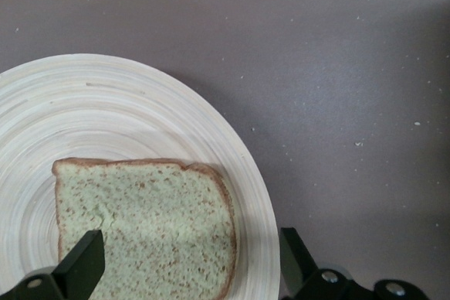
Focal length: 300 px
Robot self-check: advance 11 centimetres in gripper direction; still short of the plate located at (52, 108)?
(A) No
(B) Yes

A

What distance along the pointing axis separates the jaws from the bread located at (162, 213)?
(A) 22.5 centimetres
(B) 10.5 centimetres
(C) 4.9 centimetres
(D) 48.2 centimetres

C

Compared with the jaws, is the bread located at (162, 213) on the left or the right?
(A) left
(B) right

A

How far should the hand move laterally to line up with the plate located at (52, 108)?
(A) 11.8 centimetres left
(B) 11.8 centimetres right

A

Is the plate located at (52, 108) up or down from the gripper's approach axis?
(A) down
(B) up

B

